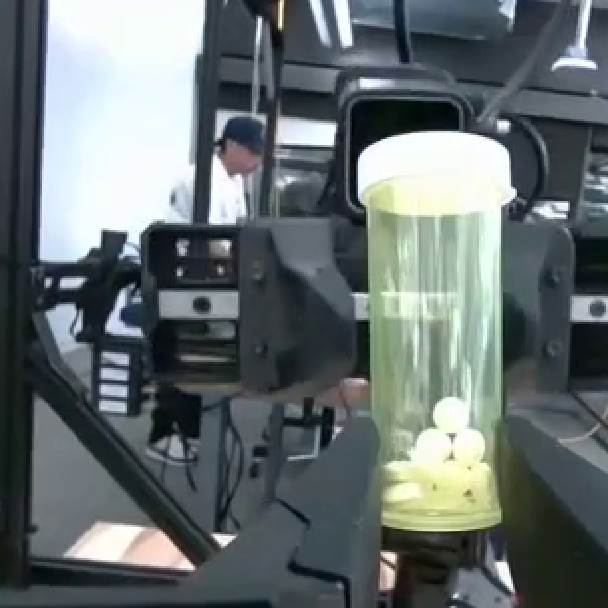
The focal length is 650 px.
the yellow-green medicine bottle_width - 0.8in
the yellow-green medicine bottle size along longest axis - 2.5in
the yellow-green medicine bottle camera depth - 4.0in
